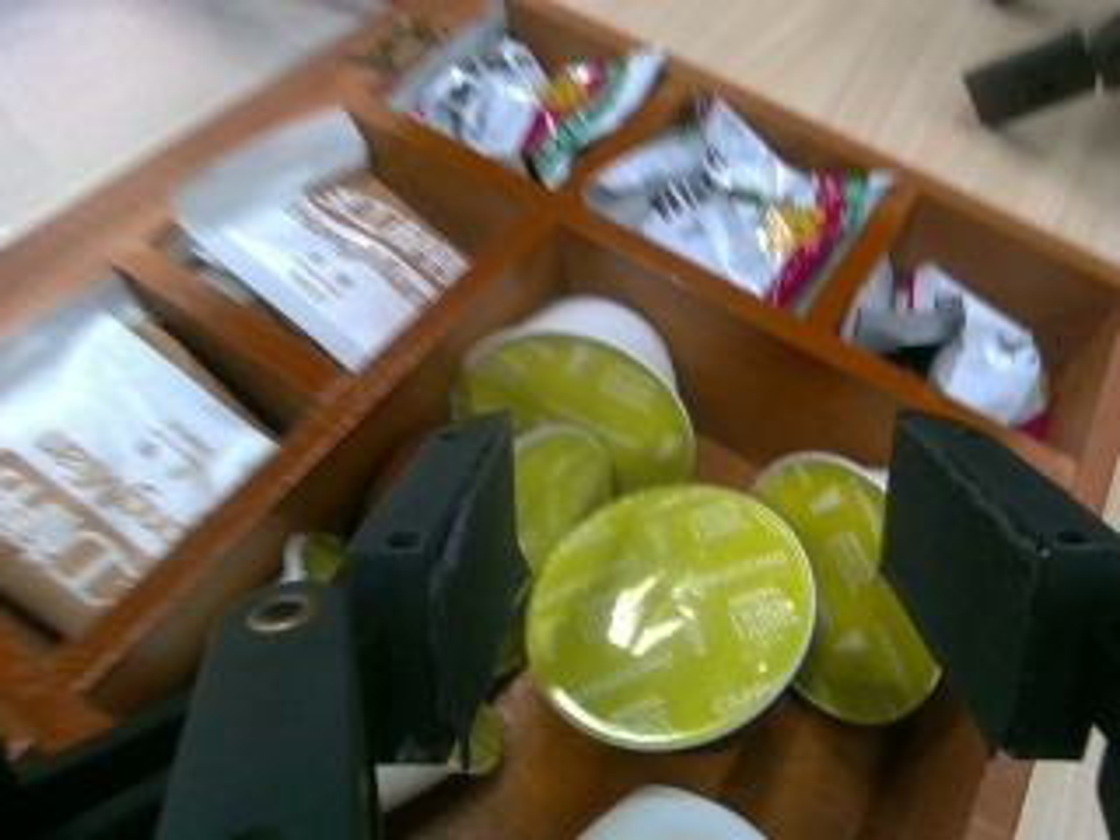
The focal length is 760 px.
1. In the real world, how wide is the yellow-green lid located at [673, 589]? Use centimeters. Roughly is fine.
5 centimeters
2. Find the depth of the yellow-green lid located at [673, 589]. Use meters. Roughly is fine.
It's 0.14 meters away.
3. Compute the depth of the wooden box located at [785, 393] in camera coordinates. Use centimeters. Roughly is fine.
Roughly 17 centimeters.
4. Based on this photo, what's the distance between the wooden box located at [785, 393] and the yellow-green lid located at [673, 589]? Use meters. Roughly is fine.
Just about 0.05 meters.
